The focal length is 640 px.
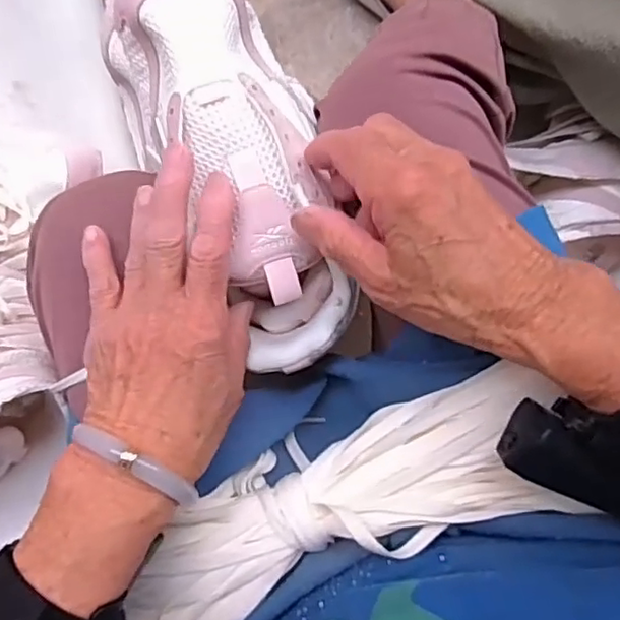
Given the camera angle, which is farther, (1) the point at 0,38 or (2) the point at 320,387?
(1) the point at 0,38

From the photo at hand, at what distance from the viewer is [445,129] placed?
1.151ft

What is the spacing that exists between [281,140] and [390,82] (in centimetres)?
7.7

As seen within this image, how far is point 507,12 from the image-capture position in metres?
0.538

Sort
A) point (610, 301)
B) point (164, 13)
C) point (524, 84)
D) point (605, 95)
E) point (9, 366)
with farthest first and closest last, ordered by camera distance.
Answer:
point (524, 84) > point (605, 95) > point (9, 366) > point (164, 13) > point (610, 301)

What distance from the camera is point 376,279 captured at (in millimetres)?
286

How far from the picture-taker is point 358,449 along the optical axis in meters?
0.355

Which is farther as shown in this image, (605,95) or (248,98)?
(605,95)

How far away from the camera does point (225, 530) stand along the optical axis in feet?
1.121

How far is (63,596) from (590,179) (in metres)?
0.520

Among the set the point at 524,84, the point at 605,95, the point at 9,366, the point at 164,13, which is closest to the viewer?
the point at 164,13

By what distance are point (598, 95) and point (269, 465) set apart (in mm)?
392

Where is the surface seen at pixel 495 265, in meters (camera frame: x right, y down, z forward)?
(0.074, -0.018, 0.263)

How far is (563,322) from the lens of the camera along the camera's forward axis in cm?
25.8

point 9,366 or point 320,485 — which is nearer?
point 320,485

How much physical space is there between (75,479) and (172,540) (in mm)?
90

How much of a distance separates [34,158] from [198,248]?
1.168 ft

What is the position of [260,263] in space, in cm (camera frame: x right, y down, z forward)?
(-2.6, -2.4, 33.1)

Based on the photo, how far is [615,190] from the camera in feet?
1.915

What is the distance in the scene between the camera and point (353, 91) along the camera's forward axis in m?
0.370

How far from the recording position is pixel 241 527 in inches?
13.46

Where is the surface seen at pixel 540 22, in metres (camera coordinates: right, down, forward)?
(0.183, -0.230, 0.516)
